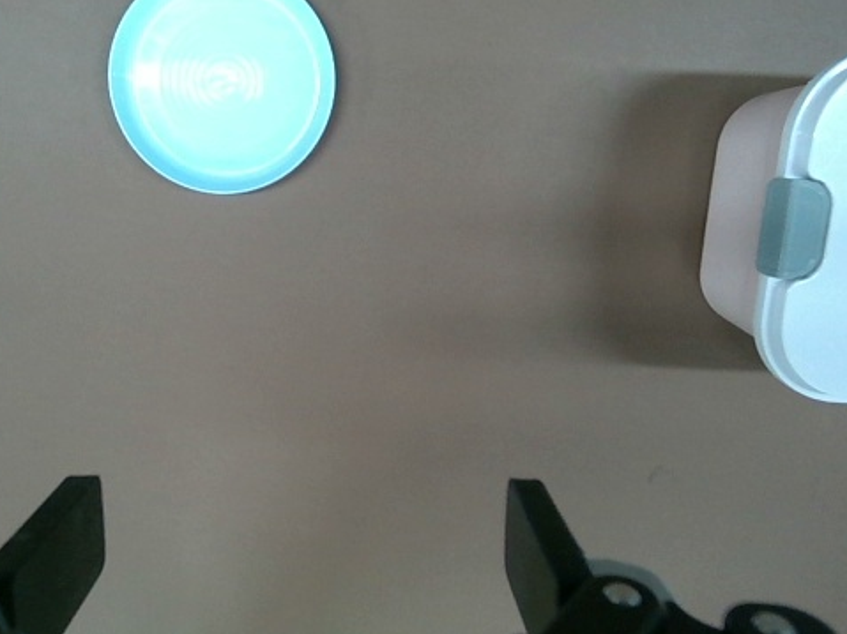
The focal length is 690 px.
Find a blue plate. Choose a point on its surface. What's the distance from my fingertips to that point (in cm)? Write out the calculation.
Where the fingertips would meet: at (303, 517), depth ≈ 16.4 cm
Blue plate: at (221, 57), depth ≈ 56.4 cm
Ahead = object depth − fingertip depth = 56.4 − 16.4 = 40.0 cm
Right of the fingertips ≈ -9.3 cm
Down from the fingertips ≈ -22.8 cm
Straight-line distance = √(ahead² + right² + down²) = √(40.0² + (-9.3)² + (-22.8)²) = 47.0 cm
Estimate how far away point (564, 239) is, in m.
0.60
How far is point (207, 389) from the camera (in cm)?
62.3
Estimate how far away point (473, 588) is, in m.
0.66
